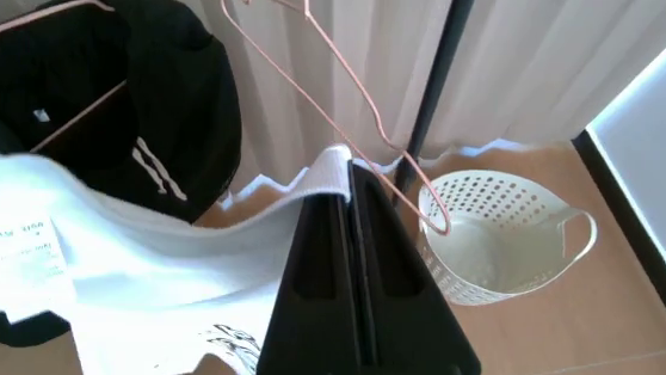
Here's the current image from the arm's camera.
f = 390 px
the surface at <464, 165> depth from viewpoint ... 1.59 m
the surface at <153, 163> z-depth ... 0.57 m
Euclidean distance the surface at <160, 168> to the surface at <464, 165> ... 1.28 m
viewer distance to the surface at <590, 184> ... 1.55 m
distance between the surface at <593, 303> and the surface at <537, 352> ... 0.27 m
